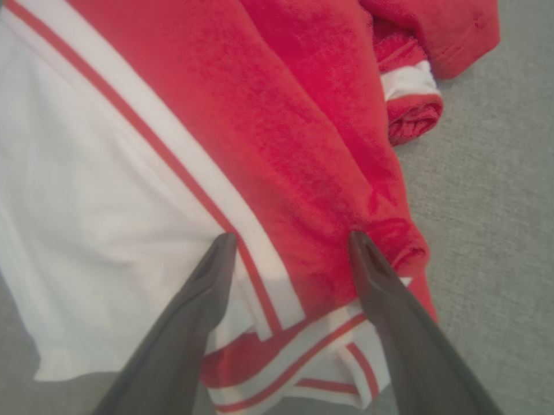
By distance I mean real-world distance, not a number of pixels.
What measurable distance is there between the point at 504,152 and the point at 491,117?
2.1 centimetres

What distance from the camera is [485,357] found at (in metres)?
0.103

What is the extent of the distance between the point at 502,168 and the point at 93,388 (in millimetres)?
200

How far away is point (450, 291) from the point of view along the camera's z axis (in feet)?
0.362

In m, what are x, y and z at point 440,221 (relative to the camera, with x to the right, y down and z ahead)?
(0.073, 0.006, 0.119)

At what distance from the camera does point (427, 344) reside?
0.058 m

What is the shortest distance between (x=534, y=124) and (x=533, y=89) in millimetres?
25

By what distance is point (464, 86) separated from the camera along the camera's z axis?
143 millimetres

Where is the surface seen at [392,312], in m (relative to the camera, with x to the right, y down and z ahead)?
(0.030, 0.027, 0.069)

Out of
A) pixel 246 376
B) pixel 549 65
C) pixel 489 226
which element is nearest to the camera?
pixel 246 376

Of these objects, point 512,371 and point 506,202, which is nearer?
point 512,371

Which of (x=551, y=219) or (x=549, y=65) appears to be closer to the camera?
(x=551, y=219)

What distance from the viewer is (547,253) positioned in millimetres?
115

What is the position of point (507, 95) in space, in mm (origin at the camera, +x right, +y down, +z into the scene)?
(126, -62, 143)

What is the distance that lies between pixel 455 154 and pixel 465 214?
3.0 cm

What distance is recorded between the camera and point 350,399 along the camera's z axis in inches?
3.72

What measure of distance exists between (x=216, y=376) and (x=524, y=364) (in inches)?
4.85

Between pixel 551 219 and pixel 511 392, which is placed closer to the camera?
pixel 511 392

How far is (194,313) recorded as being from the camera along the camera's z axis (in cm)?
7.3

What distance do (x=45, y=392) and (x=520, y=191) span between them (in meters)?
0.218

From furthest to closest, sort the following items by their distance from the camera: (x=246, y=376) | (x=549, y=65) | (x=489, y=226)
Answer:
1. (x=549, y=65)
2. (x=489, y=226)
3. (x=246, y=376)

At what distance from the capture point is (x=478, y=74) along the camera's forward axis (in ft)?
0.482

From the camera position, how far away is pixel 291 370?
3.72 inches
